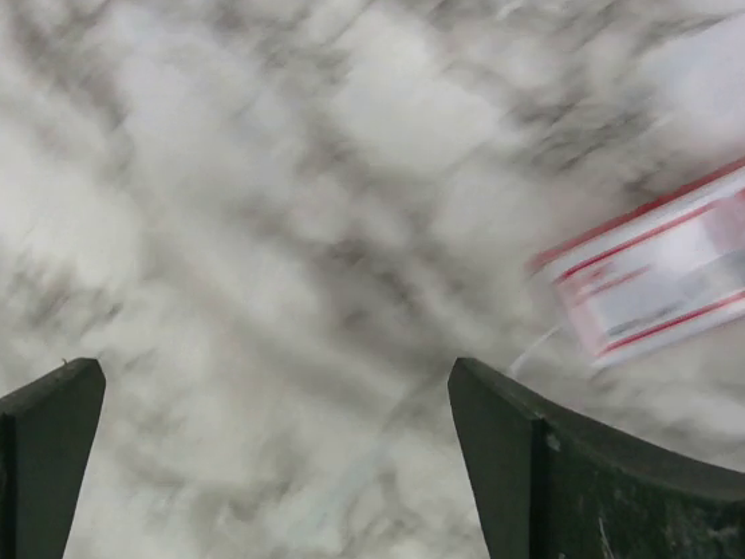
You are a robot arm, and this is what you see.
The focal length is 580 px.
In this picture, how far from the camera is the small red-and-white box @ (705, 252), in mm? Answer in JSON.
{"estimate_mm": 154}
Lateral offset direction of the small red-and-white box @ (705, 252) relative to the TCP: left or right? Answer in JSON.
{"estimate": "right"}
